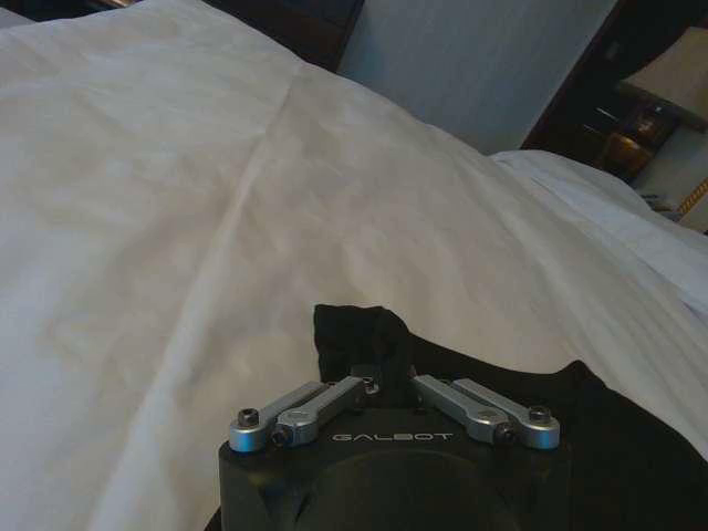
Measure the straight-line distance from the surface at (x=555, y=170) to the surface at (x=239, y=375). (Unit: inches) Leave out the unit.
48.2
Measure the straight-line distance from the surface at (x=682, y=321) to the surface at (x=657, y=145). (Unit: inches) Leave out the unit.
73.6
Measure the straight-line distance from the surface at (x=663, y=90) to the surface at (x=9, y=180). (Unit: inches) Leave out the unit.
91.3
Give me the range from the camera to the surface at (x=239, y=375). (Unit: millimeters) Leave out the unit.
201
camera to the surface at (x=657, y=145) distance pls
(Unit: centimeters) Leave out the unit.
211.6
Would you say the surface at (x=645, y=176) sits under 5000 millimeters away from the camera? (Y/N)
Y.
